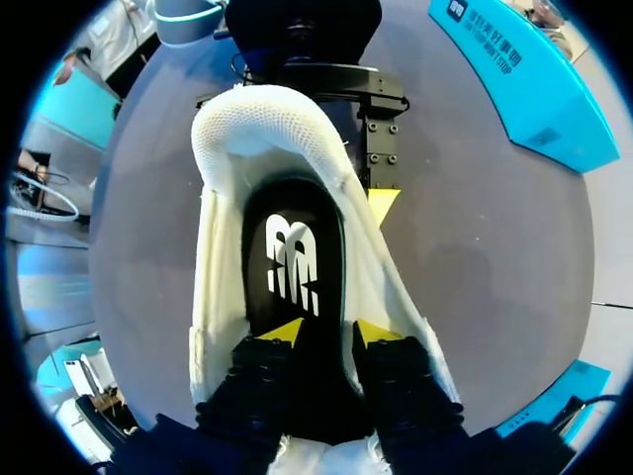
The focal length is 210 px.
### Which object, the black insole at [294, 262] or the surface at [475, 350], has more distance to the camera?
Farther: the surface at [475, 350]

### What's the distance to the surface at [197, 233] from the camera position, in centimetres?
Around 16.1 centimetres.

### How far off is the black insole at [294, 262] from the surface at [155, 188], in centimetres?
It comes to 19.5 centimetres.

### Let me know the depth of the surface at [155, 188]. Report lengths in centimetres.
About 16.5 centimetres.

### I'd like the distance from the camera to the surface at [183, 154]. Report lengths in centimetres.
It's about 16.7 centimetres away.

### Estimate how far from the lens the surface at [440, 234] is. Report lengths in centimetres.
Depth: 15.8 centimetres.

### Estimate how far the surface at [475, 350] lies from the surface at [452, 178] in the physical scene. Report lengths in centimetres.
17.0 centimetres

